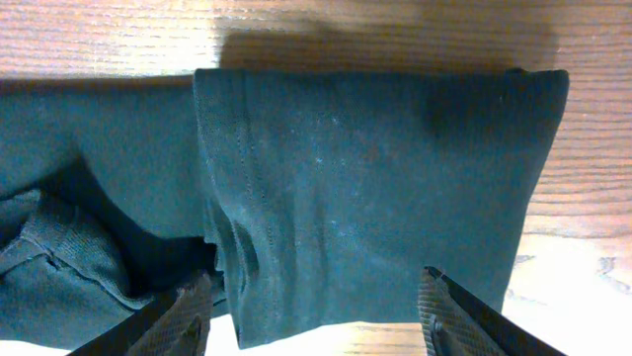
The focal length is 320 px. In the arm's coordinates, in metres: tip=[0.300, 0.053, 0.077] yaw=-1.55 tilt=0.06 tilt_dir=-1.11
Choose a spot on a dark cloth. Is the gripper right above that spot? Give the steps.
Dark cloth: at (350, 177)
Going straight down, the gripper lands at: (306, 199)
Error right in the image ≈ 0.020 m
Error up in the image ≈ 0.012 m
Image right, in the arm's axes = (cos(yaw), sin(yaw)) = (cos(-1.55), sin(-1.55)) = (0.021, -1.000)
Image up, in the arm's axes = (-sin(yaw), cos(yaw)) = (1.000, 0.021)
Move = error right × image right + error up × image up = 0.020 × (0.021, -1.000) + 0.012 × (1.000, 0.021) = (0.012, -0.020) m
Goal = tip + move = (0.300, 0.053) + (0.012, -0.020) = (0.312, 0.033) m
Length of the move = √(0.012² + (-0.020)²) = 0.023 m
Lined up (within 0.02 m)? 0.023 ≥ 0.02, so no
